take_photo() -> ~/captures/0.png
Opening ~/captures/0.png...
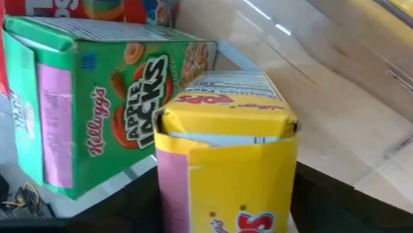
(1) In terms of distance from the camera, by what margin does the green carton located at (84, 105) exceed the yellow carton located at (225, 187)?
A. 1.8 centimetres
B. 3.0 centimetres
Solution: B
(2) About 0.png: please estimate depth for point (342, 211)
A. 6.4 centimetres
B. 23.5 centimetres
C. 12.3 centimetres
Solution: A
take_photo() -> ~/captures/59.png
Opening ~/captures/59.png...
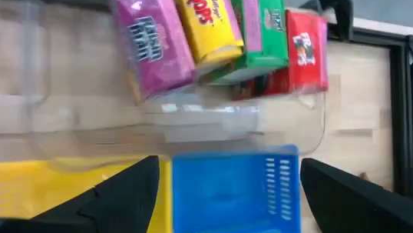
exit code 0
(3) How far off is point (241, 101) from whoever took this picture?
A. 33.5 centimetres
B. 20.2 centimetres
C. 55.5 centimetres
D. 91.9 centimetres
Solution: A
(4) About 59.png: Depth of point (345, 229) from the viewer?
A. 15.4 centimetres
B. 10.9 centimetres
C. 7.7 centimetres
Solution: C
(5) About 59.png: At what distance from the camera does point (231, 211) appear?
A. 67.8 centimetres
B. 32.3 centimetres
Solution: B
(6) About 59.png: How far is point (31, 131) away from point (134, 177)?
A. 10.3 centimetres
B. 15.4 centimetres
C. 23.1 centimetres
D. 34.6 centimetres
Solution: C
